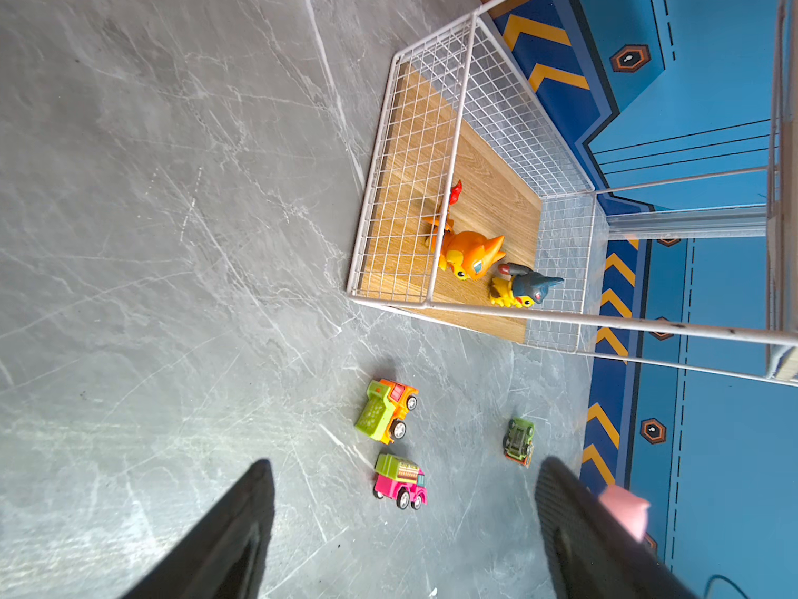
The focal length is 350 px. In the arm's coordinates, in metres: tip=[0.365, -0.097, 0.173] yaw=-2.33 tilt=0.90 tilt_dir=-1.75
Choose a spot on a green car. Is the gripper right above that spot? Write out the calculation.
Green car: pixel (518, 442)
Going straight down, the gripper lands at: (199, 367)
Offset right in the image ~ 0.369 m
Offset up in the image ~ -0.162 m
Image right, in the arm's axes = (cos(yaw), sin(yaw)) = (cos(-2.33), sin(-2.33)) = (-0.688, -0.725)
Image up, in the arm's axes = (-sin(yaw), cos(yaw)) = (0.725, -0.688)
Move = offset right * image right + offset up * image up = 0.369 * (-0.688, -0.725) + (-0.162) * (0.725, -0.688) = (-0.371, -0.156) m
Target = tip + move = (0.365, -0.097) + (-0.371, -0.156) = (-0.006, -0.253) m
Length of the move = sqrt((-0.371)**2 + (-0.156)**2) = 0.402 m
Lined up (within 0.02 m)? 0.402 >= 0.02, so no
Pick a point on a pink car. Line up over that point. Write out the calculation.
Pink car: pixel (398, 474)
Going straight down, the gripper lands at: (199, 367)
Offset right in the image ~ 0.137 m
Offset up in the image ~ -0.105 m
Image right, in the arm's axes = (cos(yaw), sin(yaw)) = (cos(-2.33), sin(-2.33)) = (-0.688, -0.725)
Image up, in the arm's axes = (-sin(yaw), cos(yaw)) = (0.725, -0.688)
Move = offset right * image right + offset up * image up = 0.137 * (-0.688, -0.725) + (-0.105) * (0.725, -0.688) = (-0.170, -0.027) m
Target = tip + move = (0.365, -0.097) + (-0.170, -0.027) = (0.195, -0.124) m
Length of the move = sqrt((-0.170)**2 + (-0.027)**2) = 0.172 m
Lined up to begin with (within 0.02 m)? 0.172 >= 0.02, so no
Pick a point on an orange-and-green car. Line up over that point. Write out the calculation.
Orange-and-green car: pixel (381, 424)
Going straight down, the gripper lands at: (199, 367)
Offset right in the image ~ 0.117 m
Offset up in the image ~ -0.060 m
Image right, in the arm's axes = (cos(yaw), sin(yaw)) = (cos(-2.33), sin(-2.33)) = (-0.688, -0.725)
Image up, in the arm's axes = (-sin(yaw), cos(yaw)) = (0.725, -0.688)
Move = offset right * image right + offset up * image up = 0.117 * (-0.688, -0.725) + (-0.060) * (0.725, -0.688) = (-0.124, -0.044) m
Target = tip + move = (0.365, -0.097) + (-0.124, -0.044) = (0.241, -0.141) m
Length of the move = sqrt((-0.124)**2 + (-0.044)**2) = 0.132 m
Lined up to begin with (within 0.02 m)? 0.132 >= 0.02, so no
